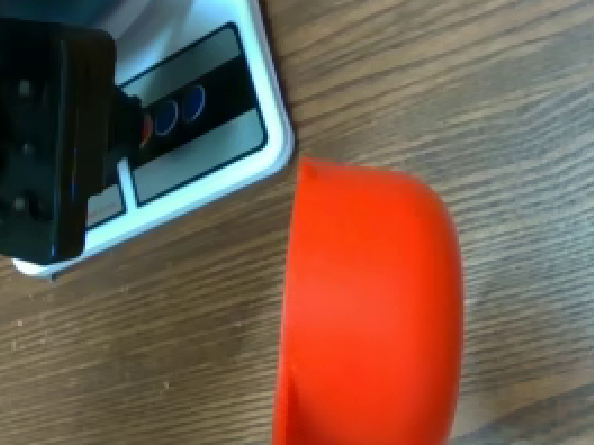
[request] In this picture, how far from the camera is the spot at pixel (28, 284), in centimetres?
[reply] 36.0 centimetres
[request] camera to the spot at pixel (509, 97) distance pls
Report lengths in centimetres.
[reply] 26.0 centimetres
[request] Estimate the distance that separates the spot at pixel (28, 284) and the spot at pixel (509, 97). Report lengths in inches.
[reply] 9.5 inches
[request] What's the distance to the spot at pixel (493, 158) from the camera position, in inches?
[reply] 10.1 inches
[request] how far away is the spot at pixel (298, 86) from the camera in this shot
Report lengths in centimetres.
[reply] 30.6 centimetres
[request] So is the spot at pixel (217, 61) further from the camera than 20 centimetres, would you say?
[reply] yes
